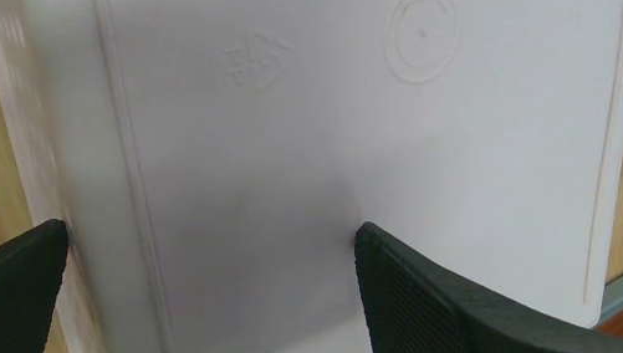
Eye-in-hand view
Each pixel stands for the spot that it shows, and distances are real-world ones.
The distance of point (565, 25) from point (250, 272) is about 0.11 metres.
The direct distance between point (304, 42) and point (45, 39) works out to 0.05 metres.
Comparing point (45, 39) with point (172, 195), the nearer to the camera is point (45, 39).
